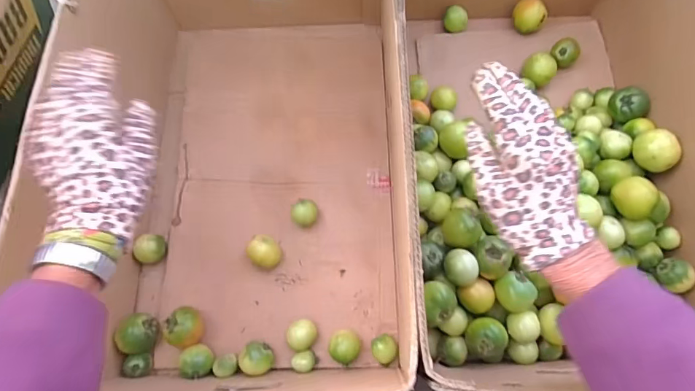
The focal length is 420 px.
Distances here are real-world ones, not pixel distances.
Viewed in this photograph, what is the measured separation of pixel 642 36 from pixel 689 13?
2.83 inches

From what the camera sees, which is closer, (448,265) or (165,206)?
(448,265)

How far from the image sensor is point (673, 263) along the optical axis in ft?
1.542

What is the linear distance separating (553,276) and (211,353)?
38.9 centimetres

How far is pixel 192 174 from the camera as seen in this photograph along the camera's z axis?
60.3 cm

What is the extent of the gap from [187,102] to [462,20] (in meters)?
0.435

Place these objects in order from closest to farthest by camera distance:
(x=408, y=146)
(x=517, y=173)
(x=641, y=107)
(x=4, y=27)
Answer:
(x=517, y=173), (x=408, y=146), (x=641, y=107), (x=4, y=27)

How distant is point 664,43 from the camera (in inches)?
20.64

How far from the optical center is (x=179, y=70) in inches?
25.71

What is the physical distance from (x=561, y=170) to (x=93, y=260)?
1.101ft

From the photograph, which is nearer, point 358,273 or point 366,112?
point 358,273

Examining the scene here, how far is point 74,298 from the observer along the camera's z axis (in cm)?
28.6

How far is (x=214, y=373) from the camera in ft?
1.646

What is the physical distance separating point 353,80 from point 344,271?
0.282 metres

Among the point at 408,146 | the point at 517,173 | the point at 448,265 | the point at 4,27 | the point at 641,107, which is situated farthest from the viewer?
the point at 4,27

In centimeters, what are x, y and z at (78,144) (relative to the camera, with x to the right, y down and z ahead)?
(-19.3, -3.7, 32.0)

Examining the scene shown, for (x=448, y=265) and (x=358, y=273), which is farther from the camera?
(x=358, y=273)

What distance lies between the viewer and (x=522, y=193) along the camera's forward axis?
297 millimetres

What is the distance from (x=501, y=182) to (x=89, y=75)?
0.330 meters

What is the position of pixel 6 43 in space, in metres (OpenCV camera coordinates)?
(-0.455, -0.204, 0.599)

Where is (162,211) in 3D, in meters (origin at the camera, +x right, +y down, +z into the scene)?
(-0.249, 0.022, 0.594)

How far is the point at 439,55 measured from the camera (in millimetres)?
658

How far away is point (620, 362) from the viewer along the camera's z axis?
11.19 inches
